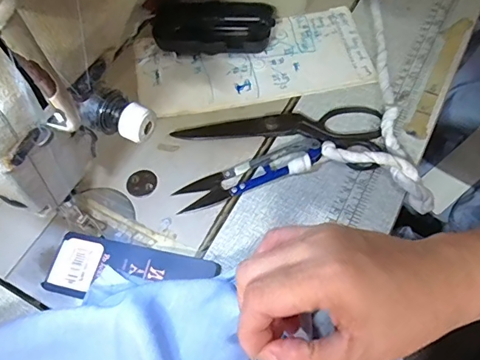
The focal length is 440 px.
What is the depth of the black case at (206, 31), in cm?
41.9
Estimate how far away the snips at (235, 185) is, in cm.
34.7
